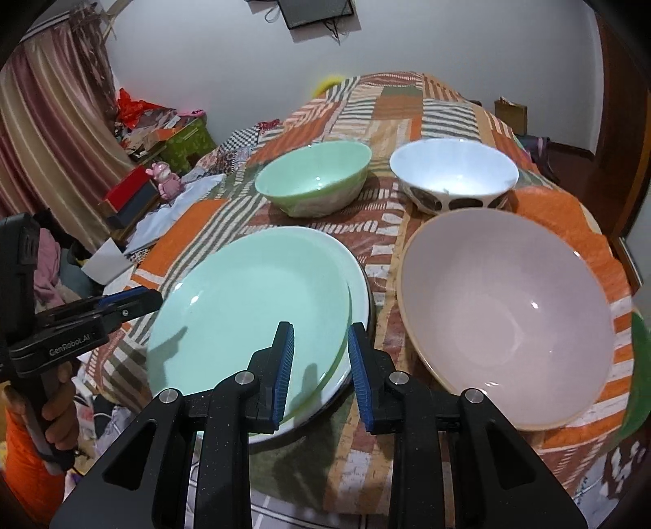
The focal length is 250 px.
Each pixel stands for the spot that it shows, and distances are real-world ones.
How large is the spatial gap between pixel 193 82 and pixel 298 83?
79.5 centimetres

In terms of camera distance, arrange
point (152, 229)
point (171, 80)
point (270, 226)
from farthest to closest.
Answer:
point (171, 80), point (152, 229), point (270, 226)

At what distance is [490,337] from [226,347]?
0.641 ft

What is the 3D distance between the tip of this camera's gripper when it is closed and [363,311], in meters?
0.038

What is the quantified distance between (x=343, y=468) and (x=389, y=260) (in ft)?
0.505

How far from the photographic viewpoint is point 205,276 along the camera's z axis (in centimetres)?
23.8

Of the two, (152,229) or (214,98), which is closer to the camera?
(152,229)

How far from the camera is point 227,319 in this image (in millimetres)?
204

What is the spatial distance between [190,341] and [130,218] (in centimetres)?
111.1

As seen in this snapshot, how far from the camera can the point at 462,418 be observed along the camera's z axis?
0.191 feet

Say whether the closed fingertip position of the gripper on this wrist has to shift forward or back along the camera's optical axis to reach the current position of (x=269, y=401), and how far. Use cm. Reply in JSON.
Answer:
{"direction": "back", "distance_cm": 5.9}

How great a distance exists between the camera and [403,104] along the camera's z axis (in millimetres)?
469

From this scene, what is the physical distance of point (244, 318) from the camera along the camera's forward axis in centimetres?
20.0

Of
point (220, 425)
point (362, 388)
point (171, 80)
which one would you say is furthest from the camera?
point (171, 80)

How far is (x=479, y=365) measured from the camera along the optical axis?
126 millimetres

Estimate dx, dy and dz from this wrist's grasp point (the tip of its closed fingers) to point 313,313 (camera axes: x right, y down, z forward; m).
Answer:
(-0.005, -0.006, 0.047)

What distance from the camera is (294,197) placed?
0.239 metres

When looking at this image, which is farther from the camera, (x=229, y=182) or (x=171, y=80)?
(x=171, y=80)

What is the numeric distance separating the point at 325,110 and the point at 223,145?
2.335 ft

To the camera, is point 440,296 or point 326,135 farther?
point 326,135

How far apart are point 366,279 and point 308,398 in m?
0.093

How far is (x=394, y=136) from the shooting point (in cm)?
41.1

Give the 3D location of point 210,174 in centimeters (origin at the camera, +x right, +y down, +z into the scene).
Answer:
(-51.3, -45.7, 106.1)

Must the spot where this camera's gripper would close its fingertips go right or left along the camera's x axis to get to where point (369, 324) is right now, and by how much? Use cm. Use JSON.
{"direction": "right", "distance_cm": 3.1}

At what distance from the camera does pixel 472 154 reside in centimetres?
24.2

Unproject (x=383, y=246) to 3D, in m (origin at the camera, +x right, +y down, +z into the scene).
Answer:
(0.056, -0.020, 0.209)

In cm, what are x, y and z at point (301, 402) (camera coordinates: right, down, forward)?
(-0.9, 7.3, 12.5)
